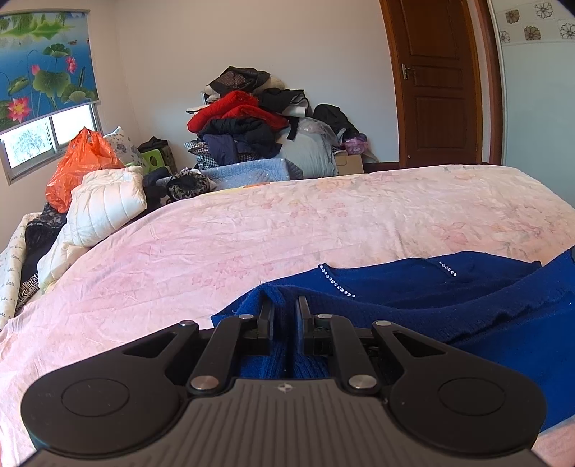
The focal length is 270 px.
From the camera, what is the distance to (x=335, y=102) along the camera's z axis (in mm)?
2101

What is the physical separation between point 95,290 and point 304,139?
1.691 m

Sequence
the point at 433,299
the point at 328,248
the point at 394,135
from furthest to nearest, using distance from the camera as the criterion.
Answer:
1. the point at 394,135
2. the point at 328,248
3. the point at 433,299

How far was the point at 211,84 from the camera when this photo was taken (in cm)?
178.9

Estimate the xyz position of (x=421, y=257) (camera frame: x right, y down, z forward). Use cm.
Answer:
(21.1, 3.1, 37.3)

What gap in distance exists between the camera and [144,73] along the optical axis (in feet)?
7.031

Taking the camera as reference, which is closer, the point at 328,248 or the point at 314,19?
the point at 328,248

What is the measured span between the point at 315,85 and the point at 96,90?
211.2 centimetres

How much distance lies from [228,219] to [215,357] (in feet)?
1.778

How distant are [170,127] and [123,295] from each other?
253.5 centimetres

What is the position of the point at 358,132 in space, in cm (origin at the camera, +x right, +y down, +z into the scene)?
(66.4, -93.5, 219.8)

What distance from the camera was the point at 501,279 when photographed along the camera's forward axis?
273 mm

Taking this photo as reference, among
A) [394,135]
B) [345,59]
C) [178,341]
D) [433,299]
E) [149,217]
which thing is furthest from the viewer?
[394,135]

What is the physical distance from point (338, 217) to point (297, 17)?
2224 millimetres

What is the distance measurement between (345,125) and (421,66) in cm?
94.6

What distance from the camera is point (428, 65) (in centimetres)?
172.5

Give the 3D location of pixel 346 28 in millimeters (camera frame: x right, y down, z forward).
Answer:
(537, -1788, 1734)

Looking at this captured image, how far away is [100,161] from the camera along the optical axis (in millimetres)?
846

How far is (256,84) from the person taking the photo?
171.6cm

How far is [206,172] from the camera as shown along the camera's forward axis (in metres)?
1.030

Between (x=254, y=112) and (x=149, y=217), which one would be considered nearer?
(x=149, y=217)

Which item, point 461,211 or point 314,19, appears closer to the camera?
point 461,211

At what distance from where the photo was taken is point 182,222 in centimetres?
62.7
